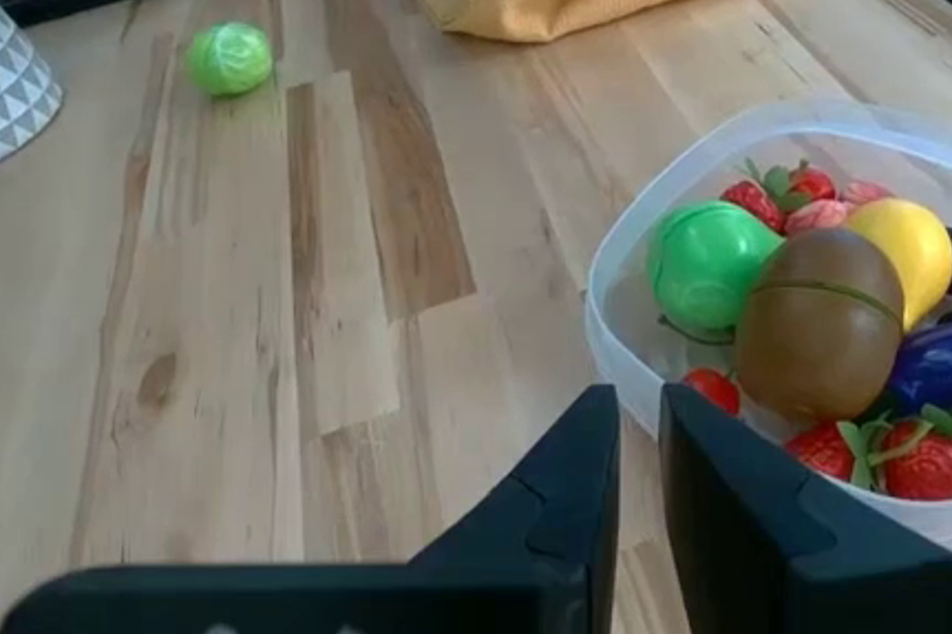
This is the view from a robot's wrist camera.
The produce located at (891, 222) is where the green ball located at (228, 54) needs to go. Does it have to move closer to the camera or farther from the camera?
closer
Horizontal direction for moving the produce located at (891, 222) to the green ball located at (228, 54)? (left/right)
left
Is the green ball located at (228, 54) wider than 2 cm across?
yes
